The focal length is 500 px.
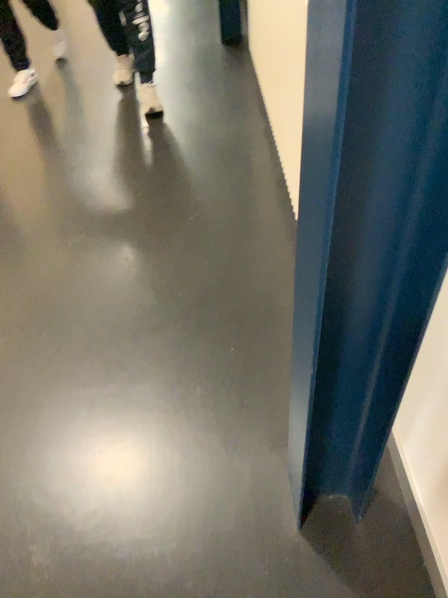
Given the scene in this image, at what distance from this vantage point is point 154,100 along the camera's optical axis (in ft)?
9.55

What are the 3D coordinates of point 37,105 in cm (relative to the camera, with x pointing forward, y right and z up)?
(311, -117, 118)

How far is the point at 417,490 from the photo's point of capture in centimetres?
114

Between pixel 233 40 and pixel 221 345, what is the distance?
272 centimetres

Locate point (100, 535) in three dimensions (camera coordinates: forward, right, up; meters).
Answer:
(1.25, -0.31, -0.61)

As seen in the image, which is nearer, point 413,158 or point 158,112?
point 413,158

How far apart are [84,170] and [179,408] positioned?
150cm

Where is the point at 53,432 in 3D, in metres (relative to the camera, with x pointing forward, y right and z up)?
(1.46, -0.50, -0.41)

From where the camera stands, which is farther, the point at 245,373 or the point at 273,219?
the point at 273,219

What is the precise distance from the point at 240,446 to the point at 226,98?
7.30 feet

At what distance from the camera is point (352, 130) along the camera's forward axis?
1.84 ft

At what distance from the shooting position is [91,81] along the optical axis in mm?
3281

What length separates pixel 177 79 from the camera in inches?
125

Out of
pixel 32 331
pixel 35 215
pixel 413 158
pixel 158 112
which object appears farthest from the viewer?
pixel 158 112

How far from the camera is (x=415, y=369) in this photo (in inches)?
43.5

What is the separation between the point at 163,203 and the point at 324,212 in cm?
170

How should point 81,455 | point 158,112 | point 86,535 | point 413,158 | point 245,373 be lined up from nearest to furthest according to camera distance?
point 413,158
point 86,535
point 81,455
point 245,373
point 158,112

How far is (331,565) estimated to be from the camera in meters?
1.16

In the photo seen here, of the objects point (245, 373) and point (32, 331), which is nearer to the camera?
point (245, 373)

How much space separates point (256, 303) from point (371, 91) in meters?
1.26

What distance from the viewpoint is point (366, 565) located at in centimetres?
115

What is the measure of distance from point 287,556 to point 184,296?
3.03 feet

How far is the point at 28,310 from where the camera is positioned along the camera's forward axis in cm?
182
